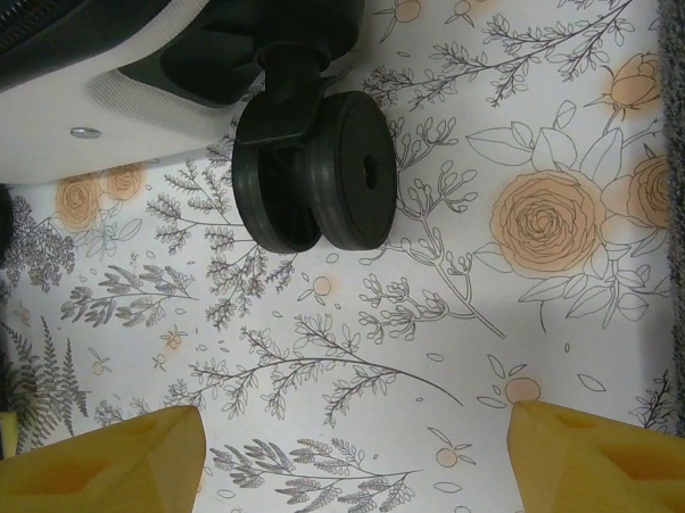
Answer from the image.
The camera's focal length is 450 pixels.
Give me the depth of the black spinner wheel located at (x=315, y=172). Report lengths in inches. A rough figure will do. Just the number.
6
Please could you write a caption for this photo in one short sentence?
A pale bag with black casters rests on a floral-patterned surface, seen between yellow gripper fingers.
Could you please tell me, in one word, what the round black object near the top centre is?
Wheel
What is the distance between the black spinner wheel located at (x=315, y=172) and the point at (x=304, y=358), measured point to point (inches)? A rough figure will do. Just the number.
4
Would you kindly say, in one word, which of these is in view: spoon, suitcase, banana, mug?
Suitcase
